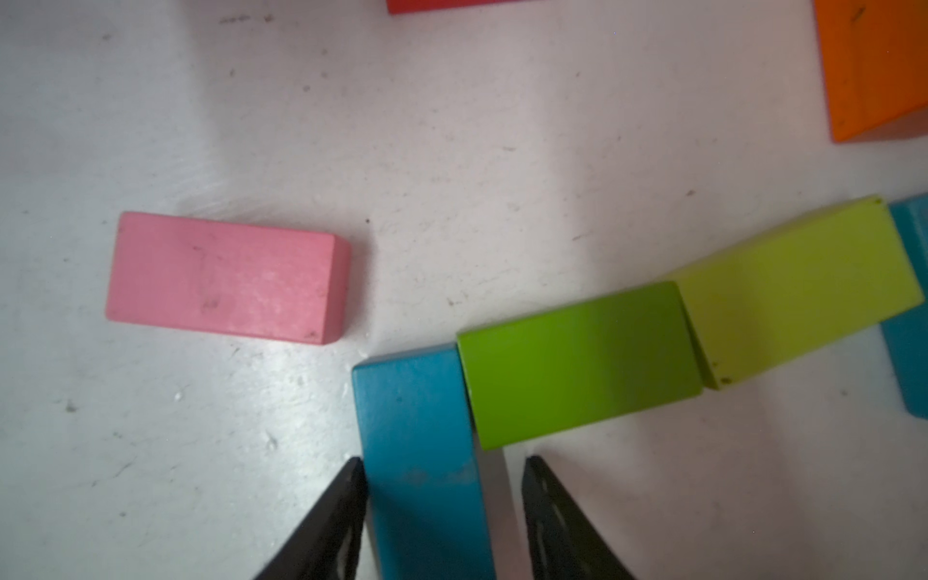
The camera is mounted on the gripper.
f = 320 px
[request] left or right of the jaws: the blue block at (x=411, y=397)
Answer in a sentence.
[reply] To center on the blue block at (x=411, y=397), the arm must translate left.
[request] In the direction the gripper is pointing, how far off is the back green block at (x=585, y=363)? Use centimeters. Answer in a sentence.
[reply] Along the gripper's pointing direction, the back green block at (x=585, y=363) lies ahead of the fingertips by 0.6 cm.
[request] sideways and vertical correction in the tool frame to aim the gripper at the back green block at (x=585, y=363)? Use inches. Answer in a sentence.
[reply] In the gripper's frame, pointing the fingers straight at the back green block at (x=585, y=363) calls for a shift of 1.4 in right and 1.3 in up.
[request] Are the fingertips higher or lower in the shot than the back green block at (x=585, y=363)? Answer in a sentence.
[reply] The fingertips are lower in the shot.
